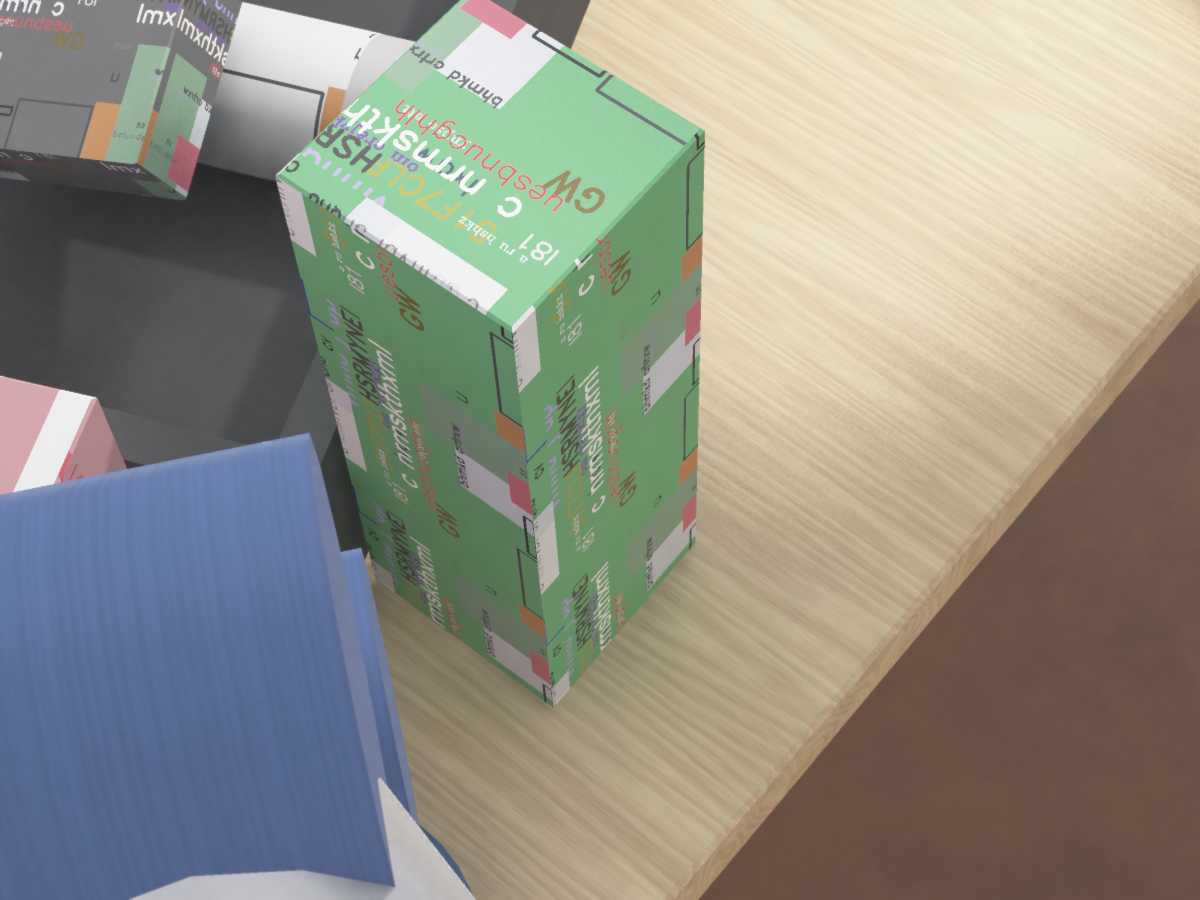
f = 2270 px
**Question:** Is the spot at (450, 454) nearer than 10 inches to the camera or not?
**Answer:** no

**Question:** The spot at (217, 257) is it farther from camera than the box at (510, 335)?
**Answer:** yes

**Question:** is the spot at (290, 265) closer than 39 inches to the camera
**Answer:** yes

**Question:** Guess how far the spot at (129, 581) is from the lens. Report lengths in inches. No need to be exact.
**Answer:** 12

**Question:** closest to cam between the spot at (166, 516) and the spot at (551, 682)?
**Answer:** spot at (166, 516)

